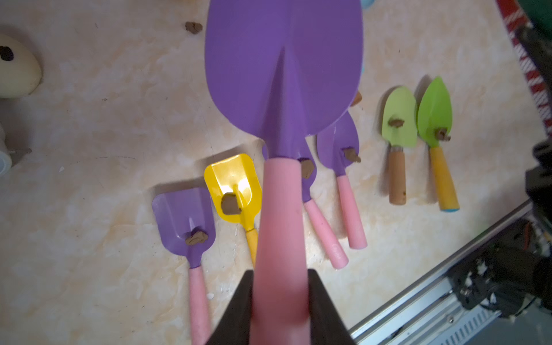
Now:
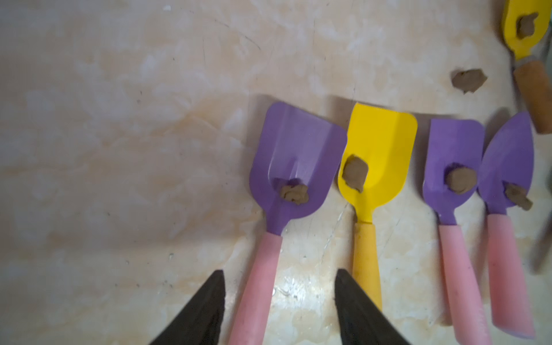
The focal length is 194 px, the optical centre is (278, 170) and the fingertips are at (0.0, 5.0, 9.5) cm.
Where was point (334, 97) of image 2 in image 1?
[200, 161]
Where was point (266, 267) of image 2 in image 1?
[195, 288]
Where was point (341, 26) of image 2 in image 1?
[183, 109]
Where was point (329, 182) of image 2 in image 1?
[212, 222]
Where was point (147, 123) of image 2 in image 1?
[90, 245]
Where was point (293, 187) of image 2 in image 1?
[193, 236]
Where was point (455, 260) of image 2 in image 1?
[315, 221]
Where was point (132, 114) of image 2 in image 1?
[78, 245]
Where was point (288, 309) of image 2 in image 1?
[225, 299]
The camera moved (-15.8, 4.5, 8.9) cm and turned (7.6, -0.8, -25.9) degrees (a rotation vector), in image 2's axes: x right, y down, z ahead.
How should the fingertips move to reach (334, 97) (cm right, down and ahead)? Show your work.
Match in image 1: (200, 161)
Lens distortion: small
Corrected for the turn = (200, 161) rotated by (-7.6, 0.8, 25.9) degrees = (210, 154)
Disparity in x = 210 - 334 = -124 px
Pixels from centre = 210 - 278 = -68 px
Depth = (focal length * move right - pixels from centre * move ahead) / disparity = (194 * (-15.8) - (-68) * 8.9) / (-124) = (-3065.2 - (-605.2)) / (-124) = -2460 / (-124) = 19.8 cm
Right of the camera: about 5.6 cm
Down from the camera: about -6.9 cm
From the fingertips = (right, down, depth) - fingertips = (5.6, -6.9, 19.8) - (0.0, 5.0, 9.5) = (5.6, -11.9, 10.3) cm
Between the fingers? no
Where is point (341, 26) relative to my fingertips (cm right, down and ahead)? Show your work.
Match in image 1: (183, 109)
Lens distortion: small
Corrected for the turn = (183, 109) rotated by (-7.6, 0.8, 25.9) degrees = (219, 103)
Disparity in x = 219 - 341 = -122 px
Pixels from centre = 219 - 278 = -59 px
Depth = (focal length * move right - pixels from centre * move ahead) / disparity = (194 * (-15.8) - (-59) * 8.9) / (-122) = (-3065.2 - (-525.1)) / (-122) = -2540.1 / (-122) = 20.8 cm
Right of the camera: about 6.7 cm
Down from the camera: about -14.5 cm
From the fingertips = (right, down, depth) - fingertips = (6.7, -14.5, 20.8) - (0.0, 5.0, 9.5) = (6.7, -19.5, 11.3) cm
Between the fingers? no
